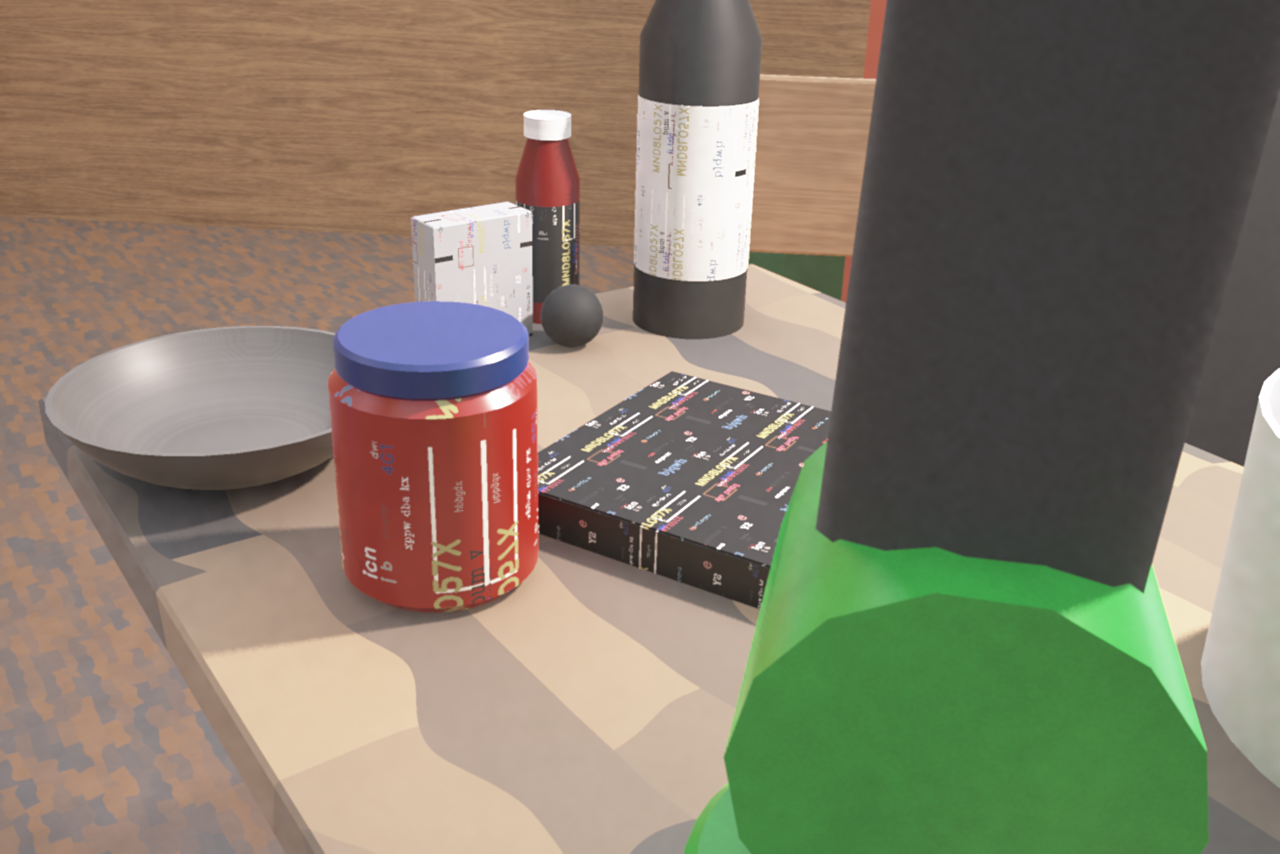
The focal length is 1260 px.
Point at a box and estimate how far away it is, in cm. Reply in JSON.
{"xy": [476, 258], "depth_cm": 77.2}
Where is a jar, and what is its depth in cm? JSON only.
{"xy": [435, 454], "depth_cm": 48.5}
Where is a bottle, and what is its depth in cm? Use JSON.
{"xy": [550, 203], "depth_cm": 80.7}
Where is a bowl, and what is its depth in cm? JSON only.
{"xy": [203, 406], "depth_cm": 68.5}
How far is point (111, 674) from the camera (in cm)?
191.6
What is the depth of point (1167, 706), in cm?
24.6
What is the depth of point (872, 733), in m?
0.26
